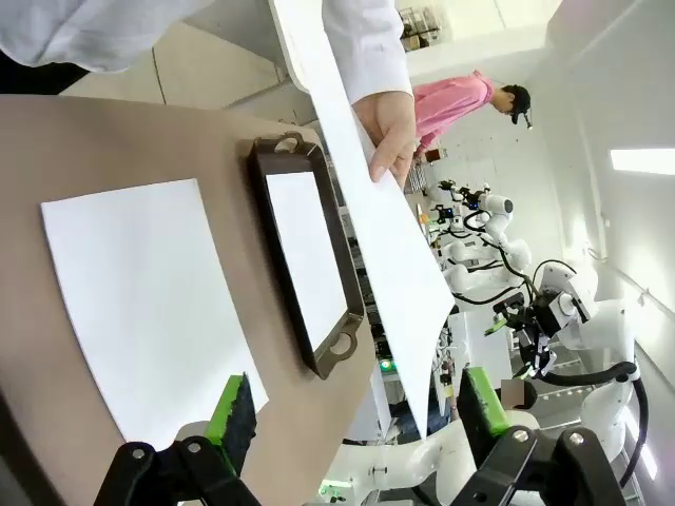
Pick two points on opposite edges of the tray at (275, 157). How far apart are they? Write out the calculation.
Real size ≈ 40.3 cm
Edge pixels: (279, 139), (338, 362)
Apparent size = √((338 − 279)² + (362 − 139)²) = 231 px
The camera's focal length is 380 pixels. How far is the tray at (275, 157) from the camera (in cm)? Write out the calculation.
Depth = focal length × real size / apparent size = 380 × 40.3 / 231 = 66.3 cm
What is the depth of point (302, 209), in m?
0.678
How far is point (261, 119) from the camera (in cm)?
60.8
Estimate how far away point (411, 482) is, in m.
0.751
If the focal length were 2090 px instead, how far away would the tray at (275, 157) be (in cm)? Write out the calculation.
Depth = focal length × real size / apparent size = 2090 × 40.3 / 231 = 364.6 cm
